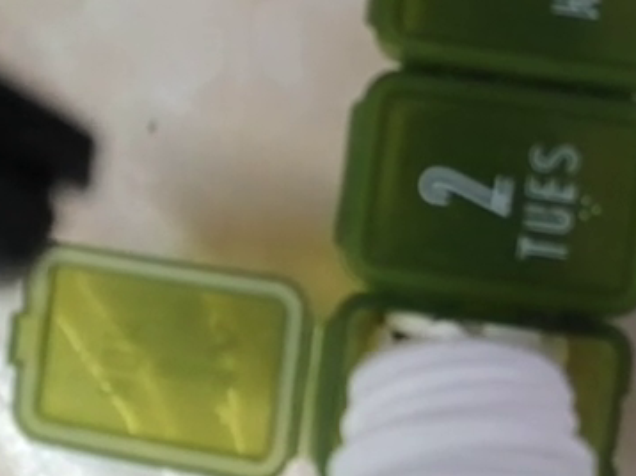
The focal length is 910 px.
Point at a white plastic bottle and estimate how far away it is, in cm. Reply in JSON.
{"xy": [462, 457], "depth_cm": 8.4}
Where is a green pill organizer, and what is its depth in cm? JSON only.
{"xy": [501, 203], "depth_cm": 11.4}
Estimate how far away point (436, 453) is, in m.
0.09
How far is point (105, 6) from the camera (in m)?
0.14
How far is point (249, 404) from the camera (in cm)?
11.8
